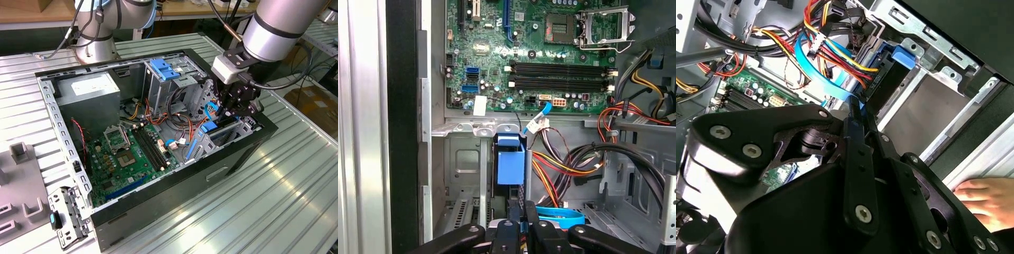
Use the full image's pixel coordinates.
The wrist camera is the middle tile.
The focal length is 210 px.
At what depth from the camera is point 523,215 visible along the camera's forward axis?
0.146 meters

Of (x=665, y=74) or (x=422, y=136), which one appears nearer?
(x=422, y=136)

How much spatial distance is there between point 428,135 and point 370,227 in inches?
10.98

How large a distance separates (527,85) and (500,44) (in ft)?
0.230

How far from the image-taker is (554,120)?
1.061 ft

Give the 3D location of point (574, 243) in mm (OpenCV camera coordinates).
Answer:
(34, 58, 105)

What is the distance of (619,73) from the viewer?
323 mm

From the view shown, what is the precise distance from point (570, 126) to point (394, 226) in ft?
0.866

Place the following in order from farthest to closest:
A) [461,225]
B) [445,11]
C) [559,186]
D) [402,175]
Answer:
[445,11] → [559,186] → [461,225] → [402,175]

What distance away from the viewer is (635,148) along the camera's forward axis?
0.264 m

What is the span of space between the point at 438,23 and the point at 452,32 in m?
0.040

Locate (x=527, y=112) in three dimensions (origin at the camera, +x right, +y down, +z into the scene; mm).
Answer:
(30, -26, 317)

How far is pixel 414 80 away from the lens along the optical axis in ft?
0.460

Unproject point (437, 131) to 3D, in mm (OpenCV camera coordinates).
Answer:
(-58, 1, 172)

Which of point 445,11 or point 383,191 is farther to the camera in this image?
point 383,191

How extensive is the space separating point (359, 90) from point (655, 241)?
1.417 ft

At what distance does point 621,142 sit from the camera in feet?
0.953

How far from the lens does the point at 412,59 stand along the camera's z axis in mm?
139

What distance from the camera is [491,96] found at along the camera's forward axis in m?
0.302

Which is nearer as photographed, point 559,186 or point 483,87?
point 559,186

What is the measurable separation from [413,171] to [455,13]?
24.0 cm

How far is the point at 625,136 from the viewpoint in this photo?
321 millimetres

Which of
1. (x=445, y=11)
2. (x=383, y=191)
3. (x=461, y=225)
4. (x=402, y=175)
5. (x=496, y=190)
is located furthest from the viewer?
(x=383, y=191)
